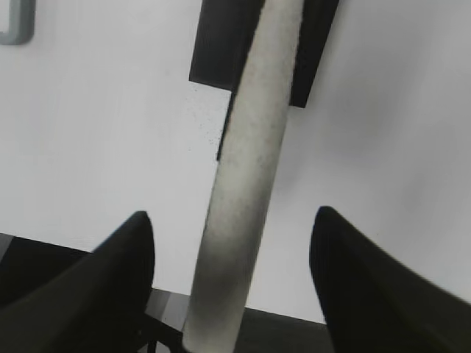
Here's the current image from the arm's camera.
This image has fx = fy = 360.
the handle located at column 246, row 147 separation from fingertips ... 37 mm
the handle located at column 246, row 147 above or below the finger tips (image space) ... above
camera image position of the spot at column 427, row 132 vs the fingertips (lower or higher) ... higher
